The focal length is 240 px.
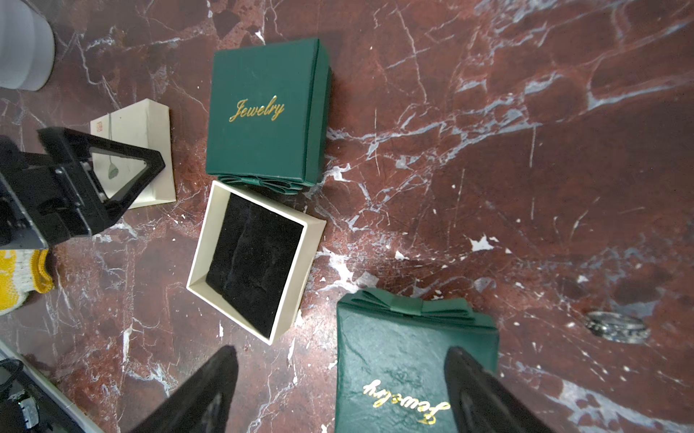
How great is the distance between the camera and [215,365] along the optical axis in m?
0.081

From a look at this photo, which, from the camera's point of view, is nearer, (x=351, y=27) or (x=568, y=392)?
(x=568, y=392)

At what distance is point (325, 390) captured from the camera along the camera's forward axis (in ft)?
0.626

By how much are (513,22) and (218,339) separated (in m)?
0.316

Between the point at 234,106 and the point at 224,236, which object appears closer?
the point at 234,106

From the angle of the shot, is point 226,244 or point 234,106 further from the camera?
point 226,244

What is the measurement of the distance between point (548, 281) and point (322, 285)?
0.474ft

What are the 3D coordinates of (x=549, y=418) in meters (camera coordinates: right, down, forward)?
(0.123, 0.109, 0.142)

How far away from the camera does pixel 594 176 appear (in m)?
0.134

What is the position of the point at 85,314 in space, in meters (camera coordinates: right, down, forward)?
(-0.311, 0.112, 0.301)

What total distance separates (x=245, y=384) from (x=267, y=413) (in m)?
0.029

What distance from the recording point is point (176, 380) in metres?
0.247

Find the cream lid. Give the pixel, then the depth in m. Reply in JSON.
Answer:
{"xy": [148, 120], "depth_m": 0.225}

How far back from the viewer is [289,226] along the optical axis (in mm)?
173

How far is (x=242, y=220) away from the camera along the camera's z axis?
0.635 feet

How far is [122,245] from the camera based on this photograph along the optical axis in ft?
0.899

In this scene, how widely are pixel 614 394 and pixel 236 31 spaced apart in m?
0.351

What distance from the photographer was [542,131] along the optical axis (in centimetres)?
14.2
